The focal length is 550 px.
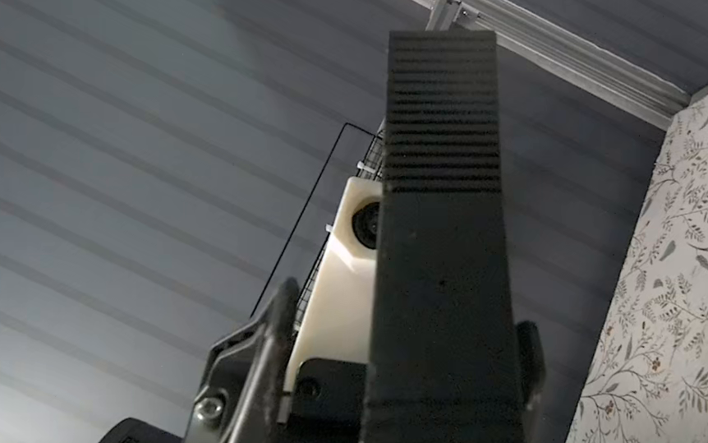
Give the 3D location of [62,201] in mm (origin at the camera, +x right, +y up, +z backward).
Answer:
(-361, 27, -778)

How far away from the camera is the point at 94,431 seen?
0.74 meters

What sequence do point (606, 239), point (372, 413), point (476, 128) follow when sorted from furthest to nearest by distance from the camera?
point (606, 239), point (476, 128), point (372, 413)

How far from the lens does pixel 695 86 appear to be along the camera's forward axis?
72.8cm

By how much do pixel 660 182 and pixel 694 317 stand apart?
9.77 inches

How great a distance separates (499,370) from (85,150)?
2.605ft

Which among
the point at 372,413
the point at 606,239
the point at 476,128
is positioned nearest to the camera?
the point at 372,413

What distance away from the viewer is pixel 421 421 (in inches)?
3.31

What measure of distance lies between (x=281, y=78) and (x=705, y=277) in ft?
1.91

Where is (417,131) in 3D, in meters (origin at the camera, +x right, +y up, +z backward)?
(0.014, 0.018, -0.117)

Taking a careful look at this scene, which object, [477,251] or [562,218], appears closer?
[477,251]

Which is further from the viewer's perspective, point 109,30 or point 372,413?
point 109,30

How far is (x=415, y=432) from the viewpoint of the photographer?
0.08m

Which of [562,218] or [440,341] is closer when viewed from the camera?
[440,341]

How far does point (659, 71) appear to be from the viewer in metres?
0.74

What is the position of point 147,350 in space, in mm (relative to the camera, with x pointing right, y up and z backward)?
(-247, -147, -753)

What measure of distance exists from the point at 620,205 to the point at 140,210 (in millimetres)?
661

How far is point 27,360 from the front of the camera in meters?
0.76

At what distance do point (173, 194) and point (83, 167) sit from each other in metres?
0.12

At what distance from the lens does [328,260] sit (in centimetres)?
22.3

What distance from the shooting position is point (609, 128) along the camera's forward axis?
0.78 metres

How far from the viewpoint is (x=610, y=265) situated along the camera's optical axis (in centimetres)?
75.6

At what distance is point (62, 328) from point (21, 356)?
0.05 metres
